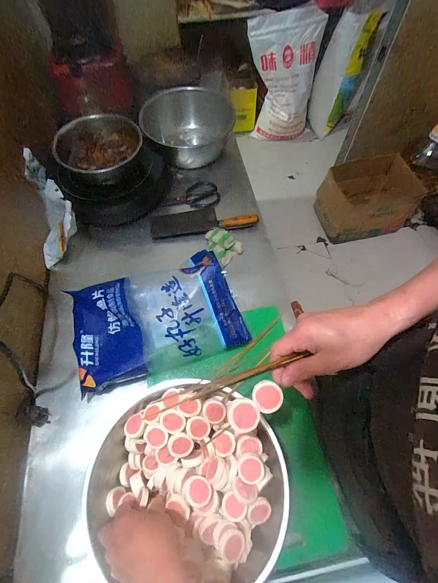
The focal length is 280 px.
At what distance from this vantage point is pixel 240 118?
2065mm

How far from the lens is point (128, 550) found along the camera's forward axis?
0.33 m

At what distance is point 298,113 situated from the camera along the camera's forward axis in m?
1.93

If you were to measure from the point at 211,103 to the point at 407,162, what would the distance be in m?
1.24

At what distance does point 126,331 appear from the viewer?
1.985ft

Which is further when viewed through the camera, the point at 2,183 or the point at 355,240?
the point at 355,240

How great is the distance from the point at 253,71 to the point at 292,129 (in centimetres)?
44.9

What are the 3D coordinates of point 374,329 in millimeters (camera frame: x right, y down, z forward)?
(171, 42, 309)

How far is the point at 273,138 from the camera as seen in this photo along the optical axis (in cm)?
216.5

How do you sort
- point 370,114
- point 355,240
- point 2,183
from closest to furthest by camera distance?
point 2,183 → point 370,114 → point 355,240

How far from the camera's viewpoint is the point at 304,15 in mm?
1429

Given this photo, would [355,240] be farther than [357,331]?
Yes

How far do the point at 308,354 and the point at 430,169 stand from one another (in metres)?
1.81

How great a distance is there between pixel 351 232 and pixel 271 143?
99.8 centimetres

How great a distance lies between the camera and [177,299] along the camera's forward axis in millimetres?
585

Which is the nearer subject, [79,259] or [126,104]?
[79,259]

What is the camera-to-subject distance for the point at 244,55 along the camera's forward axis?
1.57m

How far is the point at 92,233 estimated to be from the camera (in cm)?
78.6

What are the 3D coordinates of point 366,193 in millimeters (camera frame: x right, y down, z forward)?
(863, -575, 1648)

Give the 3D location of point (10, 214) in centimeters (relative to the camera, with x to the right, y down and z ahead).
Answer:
(-54.5, -20.2, 73.6)

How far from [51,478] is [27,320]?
1.081 ft

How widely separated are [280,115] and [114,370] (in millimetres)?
2039

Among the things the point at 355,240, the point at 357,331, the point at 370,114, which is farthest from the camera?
the point at 355,240
